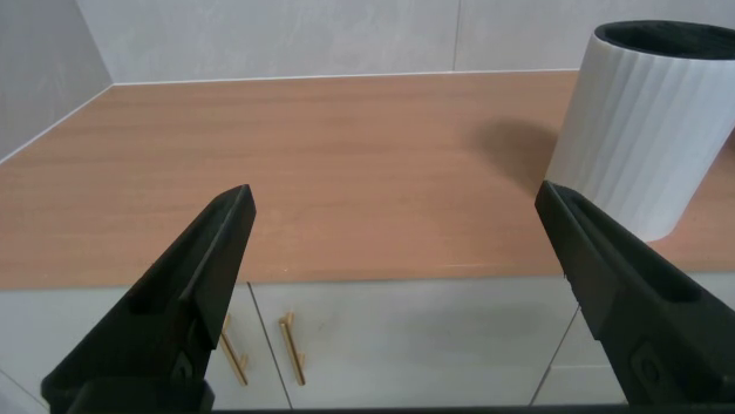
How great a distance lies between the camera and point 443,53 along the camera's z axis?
85.4 centimetres

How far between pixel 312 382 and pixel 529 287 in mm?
362

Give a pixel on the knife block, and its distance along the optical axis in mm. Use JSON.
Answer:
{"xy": [647, 127], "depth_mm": 360}

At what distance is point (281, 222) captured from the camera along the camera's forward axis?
475 mm

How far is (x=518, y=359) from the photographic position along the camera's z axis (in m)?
0.562

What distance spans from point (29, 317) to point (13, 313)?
0.051 feet

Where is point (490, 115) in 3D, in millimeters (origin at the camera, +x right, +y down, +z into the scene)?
(227, -168, 702)

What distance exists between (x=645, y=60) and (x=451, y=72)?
0.576m

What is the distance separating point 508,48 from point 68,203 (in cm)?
86.7

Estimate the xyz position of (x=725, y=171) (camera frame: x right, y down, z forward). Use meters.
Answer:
(0.523, -0.052, 0.549)

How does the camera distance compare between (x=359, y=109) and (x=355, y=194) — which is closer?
(x=355, y=194)

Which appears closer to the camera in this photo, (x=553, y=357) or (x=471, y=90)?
(x=553, y=357)

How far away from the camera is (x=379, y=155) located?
0.596 meters

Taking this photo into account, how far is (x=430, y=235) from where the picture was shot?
1.477 feet

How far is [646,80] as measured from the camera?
34.3 cm

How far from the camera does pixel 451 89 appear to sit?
80.5 cm

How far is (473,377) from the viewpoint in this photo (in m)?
0.596

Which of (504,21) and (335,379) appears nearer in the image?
(335,379)
